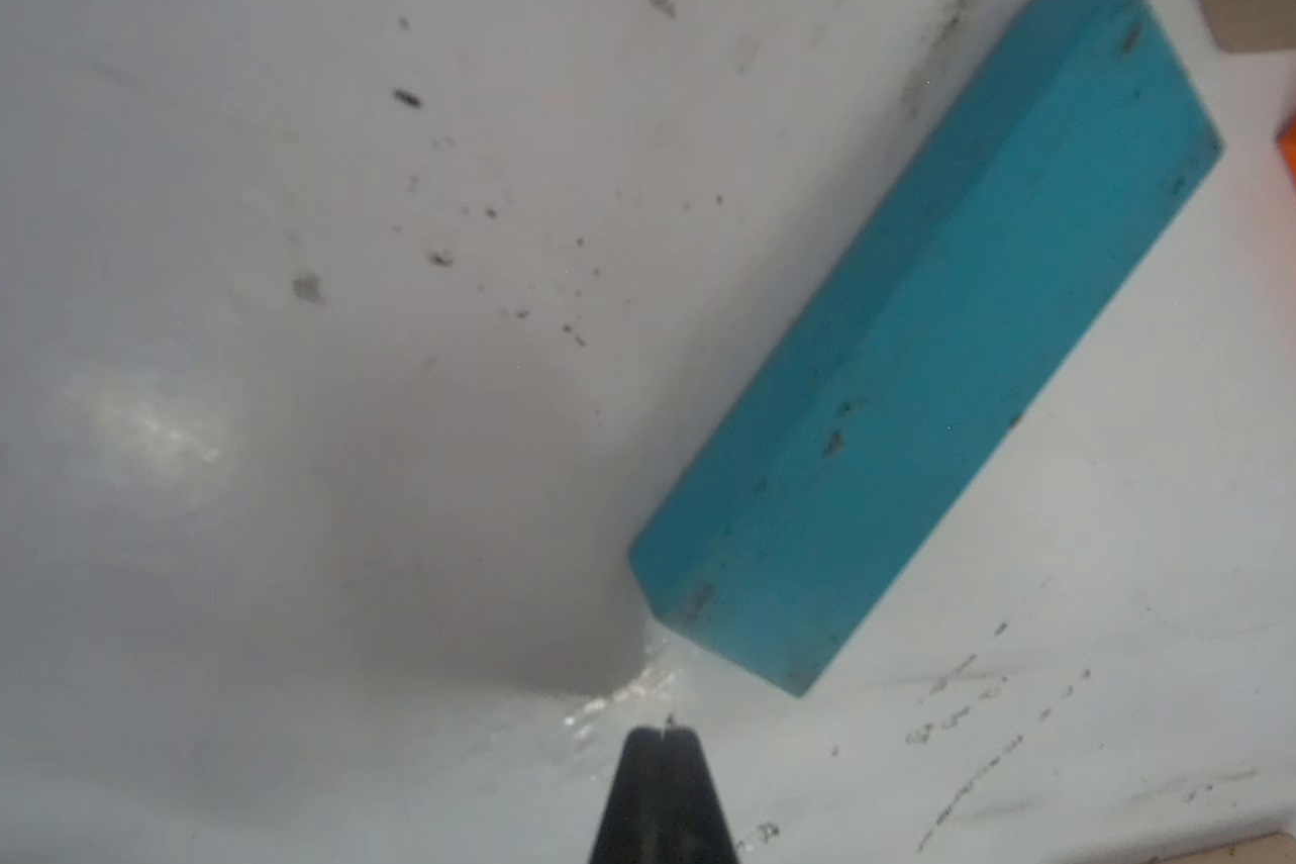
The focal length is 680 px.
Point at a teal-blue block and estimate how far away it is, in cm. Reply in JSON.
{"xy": [1071, 152], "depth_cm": 8.0}
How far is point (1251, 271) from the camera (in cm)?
11.4
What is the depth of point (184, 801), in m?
0.088
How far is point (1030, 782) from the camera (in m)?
0.141
